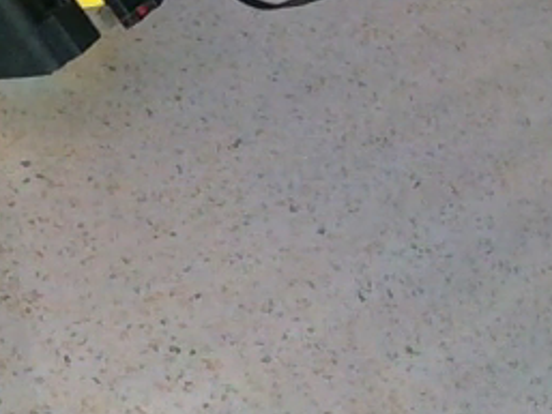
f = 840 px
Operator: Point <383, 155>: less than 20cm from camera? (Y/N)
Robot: N
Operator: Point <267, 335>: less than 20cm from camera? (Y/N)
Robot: N
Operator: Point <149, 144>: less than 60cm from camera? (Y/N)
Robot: Y
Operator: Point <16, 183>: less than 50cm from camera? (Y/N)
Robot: Y
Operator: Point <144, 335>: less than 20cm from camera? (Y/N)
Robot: N
